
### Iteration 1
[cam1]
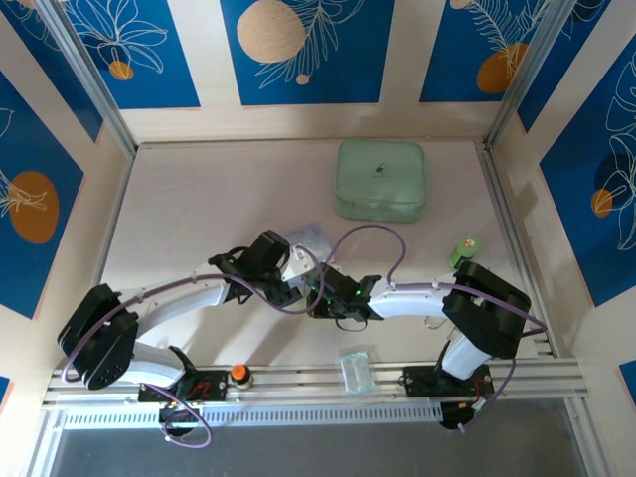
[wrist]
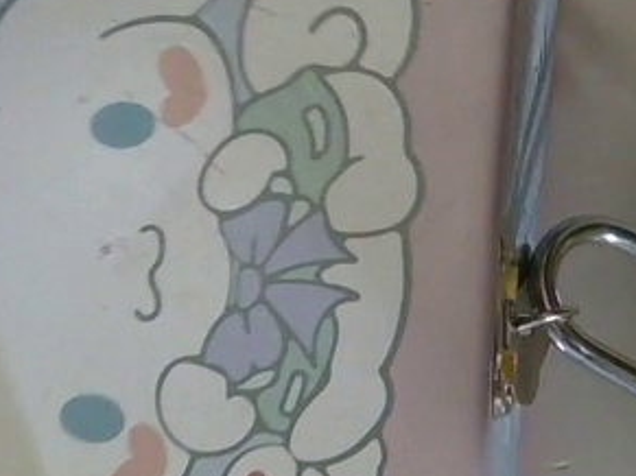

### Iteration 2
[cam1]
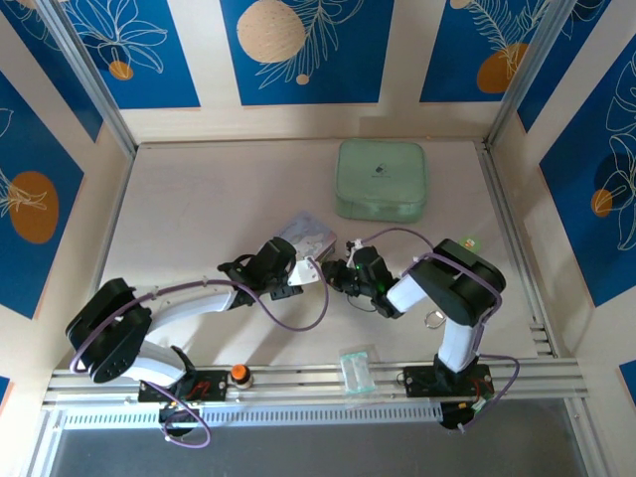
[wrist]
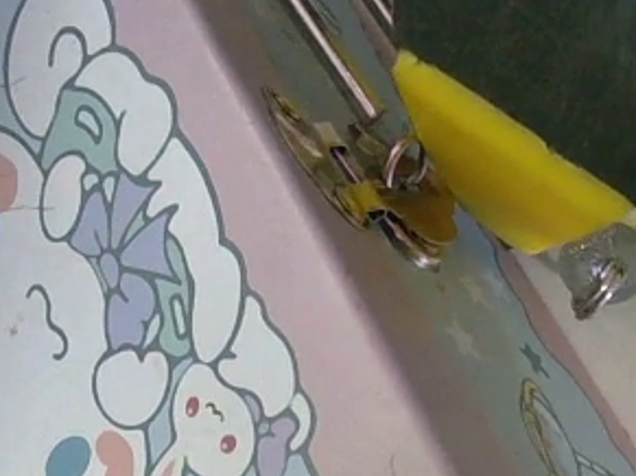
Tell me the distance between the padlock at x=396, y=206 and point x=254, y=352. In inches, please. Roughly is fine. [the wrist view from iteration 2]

1

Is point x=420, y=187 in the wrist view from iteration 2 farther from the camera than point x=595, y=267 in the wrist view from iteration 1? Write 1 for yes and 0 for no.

0

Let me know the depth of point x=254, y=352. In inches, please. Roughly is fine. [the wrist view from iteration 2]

4

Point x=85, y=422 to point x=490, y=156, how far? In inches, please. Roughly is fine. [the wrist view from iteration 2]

2

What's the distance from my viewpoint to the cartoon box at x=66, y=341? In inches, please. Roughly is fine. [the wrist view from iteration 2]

4

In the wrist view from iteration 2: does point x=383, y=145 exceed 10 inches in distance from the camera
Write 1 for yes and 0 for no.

0

